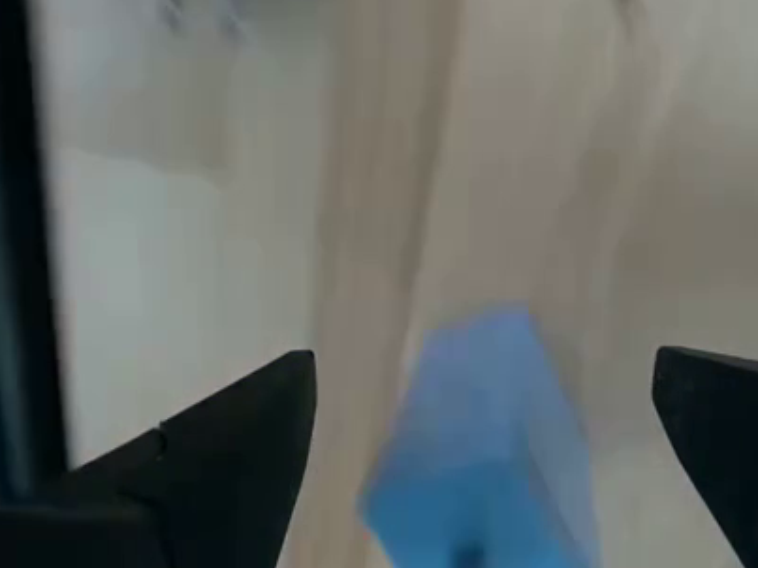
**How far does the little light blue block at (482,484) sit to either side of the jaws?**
4 millimetres to the left.

